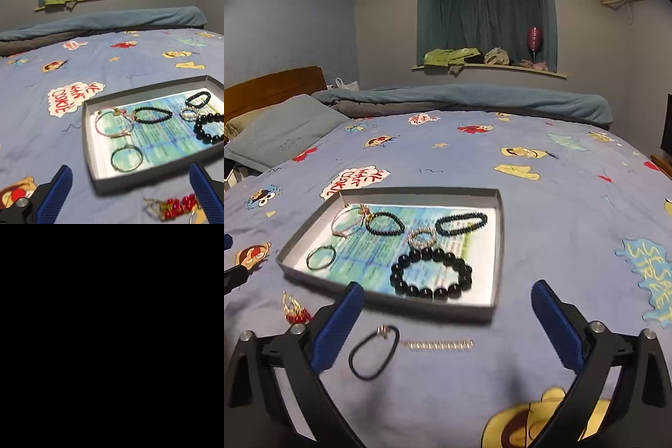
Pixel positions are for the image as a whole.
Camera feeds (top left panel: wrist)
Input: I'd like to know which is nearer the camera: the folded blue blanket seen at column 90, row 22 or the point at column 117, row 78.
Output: point at column 117, row 78
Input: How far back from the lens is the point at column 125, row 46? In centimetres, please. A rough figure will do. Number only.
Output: 77
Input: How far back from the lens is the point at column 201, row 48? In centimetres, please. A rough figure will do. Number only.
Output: 67
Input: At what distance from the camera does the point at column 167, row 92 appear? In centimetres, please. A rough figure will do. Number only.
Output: 37
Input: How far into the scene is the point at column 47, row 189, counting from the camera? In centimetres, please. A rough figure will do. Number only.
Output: 8
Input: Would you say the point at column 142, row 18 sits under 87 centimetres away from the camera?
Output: no
